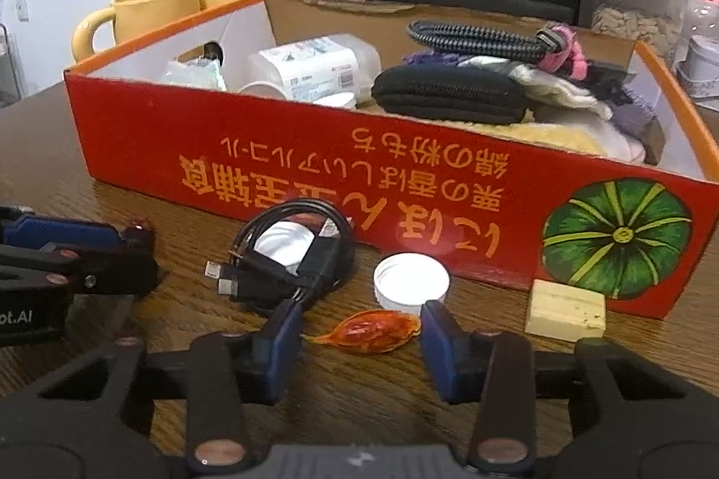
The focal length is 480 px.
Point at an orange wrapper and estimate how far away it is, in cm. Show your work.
Location: (373, 331)
Edges: (362, 312), (362, 353)
Size in pixels = 353 - 312 = 41 px
Actual size ≈ 1.5 cm
Distance from the camera = focal length · actual size / size in pixels = 480 · 1.5 / 41 = 17.6 cm
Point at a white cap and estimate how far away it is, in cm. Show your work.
Location: (405, 279)
Edges: (374, 275), (447, 290)
Size in pixels = √((447 - 374)² + (290 - 275)²) = 75 px
Actual size ≈ 3.0 cm
Distance from the camera = focal length · actual size / size in pixels = 480 · 3.0 / 75 = 19.2 cm
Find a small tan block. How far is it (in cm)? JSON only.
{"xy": [564, 311], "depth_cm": 17.1}
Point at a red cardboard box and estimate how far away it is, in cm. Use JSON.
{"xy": [506, 212], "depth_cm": 17.5}
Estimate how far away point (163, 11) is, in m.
0.413
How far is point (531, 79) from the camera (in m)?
0.199
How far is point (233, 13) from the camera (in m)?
0.367
